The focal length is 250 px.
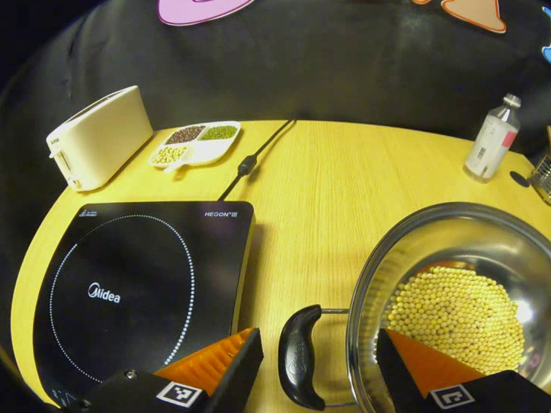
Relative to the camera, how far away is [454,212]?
0.551ft

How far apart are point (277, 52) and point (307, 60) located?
0.058 meters

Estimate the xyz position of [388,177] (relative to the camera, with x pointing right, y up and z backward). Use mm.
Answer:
(158, 50, -318)

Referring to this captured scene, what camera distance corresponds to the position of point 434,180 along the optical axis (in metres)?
0.308

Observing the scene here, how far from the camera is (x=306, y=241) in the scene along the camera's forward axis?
25.2 centimetres

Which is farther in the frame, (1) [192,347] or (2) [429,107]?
(2) [429,107]

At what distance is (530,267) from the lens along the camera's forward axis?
13.7cm

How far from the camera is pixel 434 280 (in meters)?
0.184

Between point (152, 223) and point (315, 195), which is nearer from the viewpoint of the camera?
point (152, 223)

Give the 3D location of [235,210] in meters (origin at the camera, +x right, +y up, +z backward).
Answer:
(-0.039, -0.004, -0.233)

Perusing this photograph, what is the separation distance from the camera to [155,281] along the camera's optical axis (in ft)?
0.593

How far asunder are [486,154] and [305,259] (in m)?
0.333

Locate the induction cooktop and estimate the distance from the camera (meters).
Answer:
(139, 282), 0.181 meters

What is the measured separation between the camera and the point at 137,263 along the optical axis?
19.6cm

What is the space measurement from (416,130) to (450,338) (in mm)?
464

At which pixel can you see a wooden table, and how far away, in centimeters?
(321, 175), 33.1 centimeters

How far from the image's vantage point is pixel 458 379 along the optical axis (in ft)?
0.178

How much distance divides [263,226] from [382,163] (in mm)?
217

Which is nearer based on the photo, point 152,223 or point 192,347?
point 192,347
